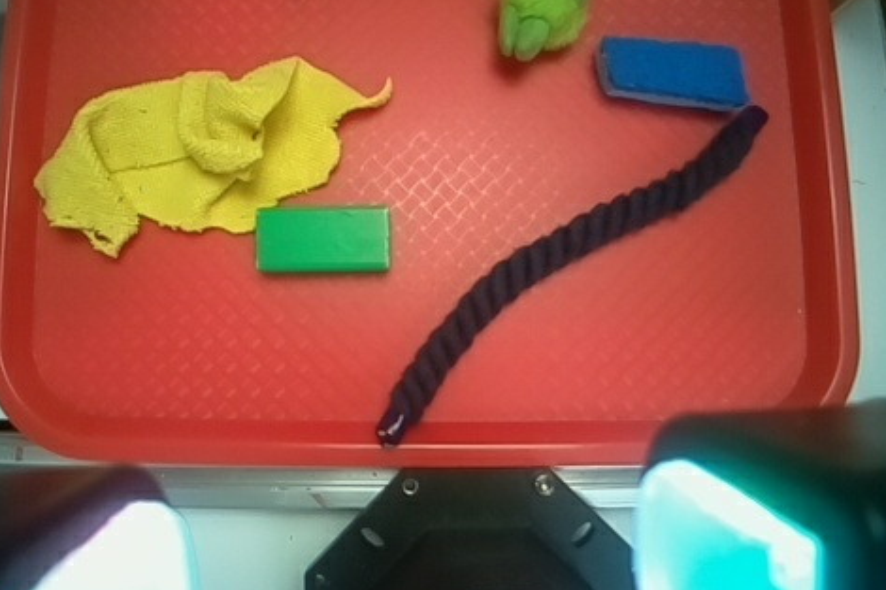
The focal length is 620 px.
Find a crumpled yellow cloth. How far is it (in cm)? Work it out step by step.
Location: (187, 147)
Opposite edges: (34, 185), (337, 132)
Apparent size = sqrt((337 - 34)^2 + (185 - 132)^2) = 308 px
Real size ≈ 14.2 cm
Distance = focal length * real size / apparent size = 620 * 14.2 / 308 = 28.6 cm
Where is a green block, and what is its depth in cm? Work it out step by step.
Location: (323, 238)
Opposite edges: (255, 240), (391, 240)
Apparent size = 391 - 255 = 136 px
Real size ≈ 6.2 cm
Distance = focal length * real size / apparent size = 620 * 6.2 / 136 = 28.3 cm
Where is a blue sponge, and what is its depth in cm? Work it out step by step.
Location: (672, 72)
Opposite edges: (596, 65), (746, 81)
Apparent size = sqrt((746 - 596)^2 + (81 - 65)^2) = 151 px
Real size ≈ 7.2 cm
Distance = focal length * real size / apparent size = 620 * 7.2 / 151 = 29.6 cm
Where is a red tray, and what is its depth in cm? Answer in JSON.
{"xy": [187, 357], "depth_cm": 29.1}
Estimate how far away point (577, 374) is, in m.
0.287
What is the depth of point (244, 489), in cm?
28.3
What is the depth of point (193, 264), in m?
0.294
